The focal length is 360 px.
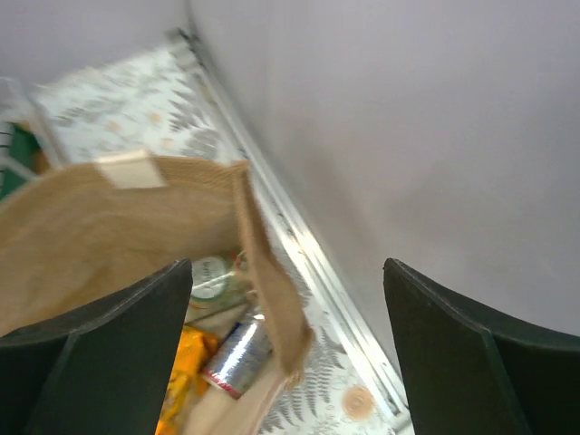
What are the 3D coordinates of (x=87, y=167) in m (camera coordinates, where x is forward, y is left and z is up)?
(0.247, 0.142, 0.038)

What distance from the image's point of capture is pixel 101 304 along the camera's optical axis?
9.4 centimetres

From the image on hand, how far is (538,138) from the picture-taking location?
0.516 ft

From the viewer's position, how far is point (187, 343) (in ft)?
1.297

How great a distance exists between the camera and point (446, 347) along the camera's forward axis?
90 millimetres

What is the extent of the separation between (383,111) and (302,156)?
17.7 cm

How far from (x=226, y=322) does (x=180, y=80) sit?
0.367 meters

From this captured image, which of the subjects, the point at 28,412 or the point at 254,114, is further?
the point at 254,114

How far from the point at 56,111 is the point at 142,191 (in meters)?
0.330

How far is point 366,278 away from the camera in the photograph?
42.4 centimetres

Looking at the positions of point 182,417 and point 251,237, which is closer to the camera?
point 251,237

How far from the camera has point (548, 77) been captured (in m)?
0.141

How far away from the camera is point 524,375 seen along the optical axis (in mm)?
60

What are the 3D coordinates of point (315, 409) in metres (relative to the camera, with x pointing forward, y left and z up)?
(0.447, -0.032, -0.237)

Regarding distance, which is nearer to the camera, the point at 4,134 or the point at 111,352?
the point at 111,352

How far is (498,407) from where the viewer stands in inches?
2.68

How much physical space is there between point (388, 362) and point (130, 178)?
0.399 meters
